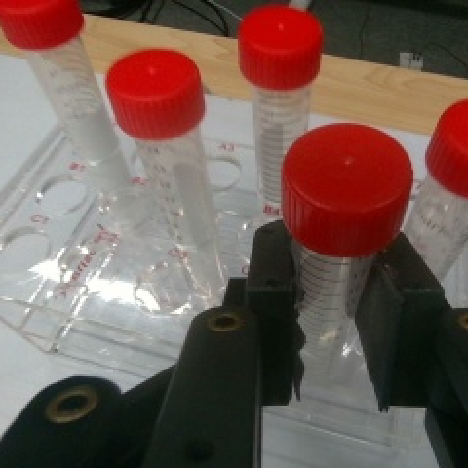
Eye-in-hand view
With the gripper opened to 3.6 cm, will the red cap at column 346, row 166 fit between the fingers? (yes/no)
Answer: Yes.
